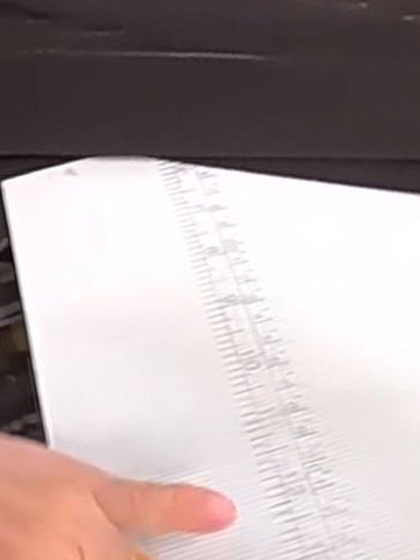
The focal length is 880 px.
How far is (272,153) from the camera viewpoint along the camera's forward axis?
37.2 centimetres

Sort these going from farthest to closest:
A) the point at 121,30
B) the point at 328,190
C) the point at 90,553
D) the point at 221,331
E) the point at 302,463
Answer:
the point at 121,30, the point at 328,190, the point at 221,331, the point at 302,463, the point at 90,553

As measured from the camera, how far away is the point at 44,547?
0.807 ft

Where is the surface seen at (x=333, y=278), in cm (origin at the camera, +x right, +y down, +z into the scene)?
(4.7, -0.1, 33.5)

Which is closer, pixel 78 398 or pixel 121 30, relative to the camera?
pixel 78 398

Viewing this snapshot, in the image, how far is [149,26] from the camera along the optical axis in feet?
1.303

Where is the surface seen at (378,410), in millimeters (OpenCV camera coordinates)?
(58, 45, 298)

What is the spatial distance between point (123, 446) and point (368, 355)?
0.092 metres

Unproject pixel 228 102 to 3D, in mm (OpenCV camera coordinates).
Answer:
(8, -77, 384)

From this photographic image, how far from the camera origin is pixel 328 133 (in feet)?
1.207

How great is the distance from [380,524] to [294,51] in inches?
8.44

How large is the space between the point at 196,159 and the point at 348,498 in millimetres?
165

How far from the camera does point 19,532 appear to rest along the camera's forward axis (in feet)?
0.816

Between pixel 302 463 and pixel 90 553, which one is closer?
pixel 90 553

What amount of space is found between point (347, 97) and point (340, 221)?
0.059 metres

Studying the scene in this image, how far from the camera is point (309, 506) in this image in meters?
0.279

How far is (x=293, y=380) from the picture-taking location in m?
0.308

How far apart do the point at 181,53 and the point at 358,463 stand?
202 millimetres

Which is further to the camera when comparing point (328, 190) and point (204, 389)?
point (328, 190)

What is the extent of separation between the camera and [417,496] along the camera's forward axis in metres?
0.276

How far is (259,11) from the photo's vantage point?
1.318ft

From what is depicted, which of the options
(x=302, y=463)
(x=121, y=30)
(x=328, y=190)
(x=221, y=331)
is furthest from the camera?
(x=121, y=30)

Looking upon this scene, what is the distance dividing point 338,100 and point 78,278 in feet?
0.437
